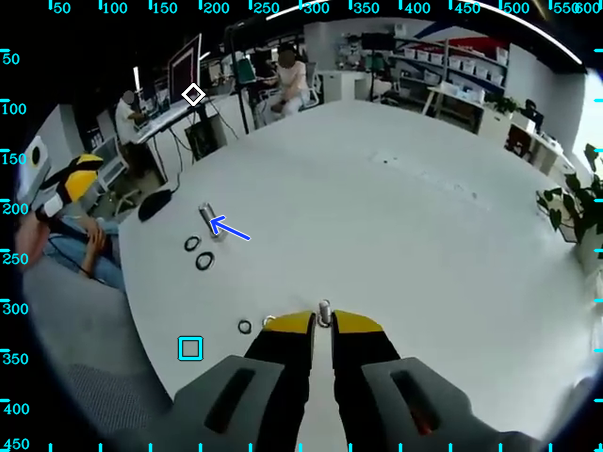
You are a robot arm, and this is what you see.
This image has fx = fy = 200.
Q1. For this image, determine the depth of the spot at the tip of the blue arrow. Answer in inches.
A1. 11

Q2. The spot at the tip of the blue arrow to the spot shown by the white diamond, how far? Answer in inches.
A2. 20

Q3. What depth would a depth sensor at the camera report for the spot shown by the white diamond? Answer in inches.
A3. 18

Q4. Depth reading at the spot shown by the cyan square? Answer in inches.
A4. 7

